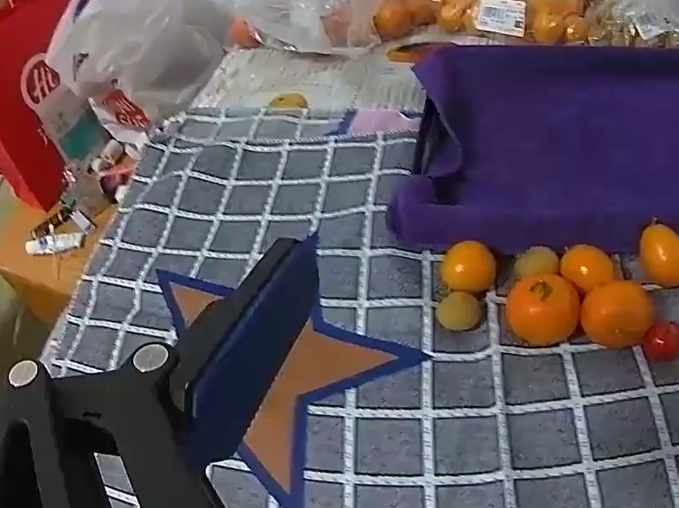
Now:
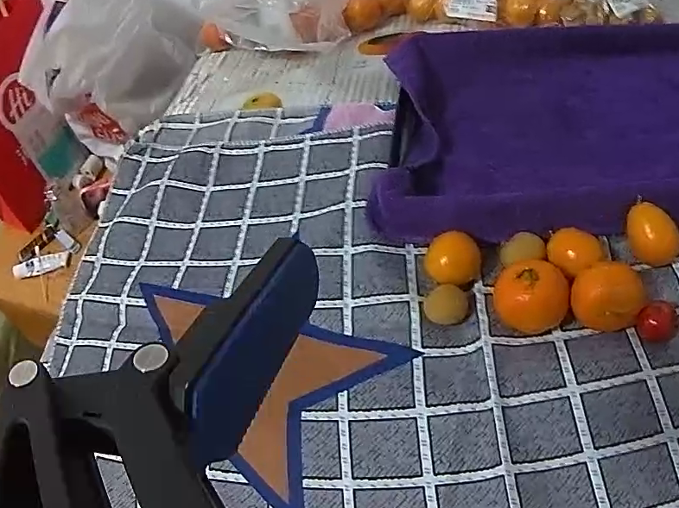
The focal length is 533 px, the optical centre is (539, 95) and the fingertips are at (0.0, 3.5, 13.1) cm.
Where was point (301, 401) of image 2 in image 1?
[310, 395]
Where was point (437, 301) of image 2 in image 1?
[450, 307]
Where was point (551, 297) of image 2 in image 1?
[562, 311]
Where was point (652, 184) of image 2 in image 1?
[669, 207]
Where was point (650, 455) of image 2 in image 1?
[647, 470]
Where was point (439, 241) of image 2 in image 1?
[456, 250]
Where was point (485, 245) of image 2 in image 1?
[501, 256]
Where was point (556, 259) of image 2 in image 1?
[569, 274]
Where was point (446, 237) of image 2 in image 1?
[463, 246]
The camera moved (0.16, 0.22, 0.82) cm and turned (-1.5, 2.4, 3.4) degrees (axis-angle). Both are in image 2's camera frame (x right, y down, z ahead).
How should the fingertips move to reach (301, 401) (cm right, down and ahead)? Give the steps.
In image 1: (310, 395)
Lens distortion: too large to triangulate
Estimated depth ≈ 23.4 cm
Right of the camera ≈ -12.9 cm
Down from the camera ≈ 16.7 cm
From the fingertips = (right, down, depth) − fingertips = (-12.9, 16.7, 23.4) − (0.0, 3.5, 13.1) = (-12.9, 13.2, 10.3) cm
If I closed now, would that point be between the fingertips? no
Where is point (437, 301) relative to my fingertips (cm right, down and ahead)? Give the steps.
In image 1: (450, 307)
Lens distortion: too large to triangulate
Estimated depth ≈ 28.4 cm
Right of the camera ≈ -5.8 cm
Down from the camera ≈ 11.8 cm
From the fingertips = (right, down, depth) − fingertips = (-5.8, 11.8, 28.4) − (0.0, 3.5, 13.1) = (-5.8, 8.3, 15.3) cm
If I closed now, would that point be between the fingertips? no
